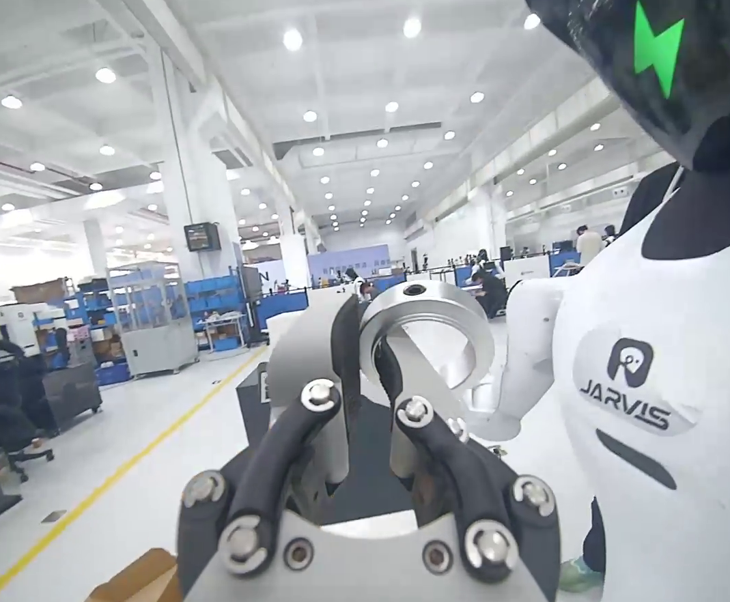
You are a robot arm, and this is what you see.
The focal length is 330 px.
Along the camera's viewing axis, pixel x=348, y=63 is 5.51 m out.
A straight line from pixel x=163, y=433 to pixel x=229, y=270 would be 3.78 m long.
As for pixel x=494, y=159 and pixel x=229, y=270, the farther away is pixel x=494, y=159.
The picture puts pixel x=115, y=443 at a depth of 2.98 m.
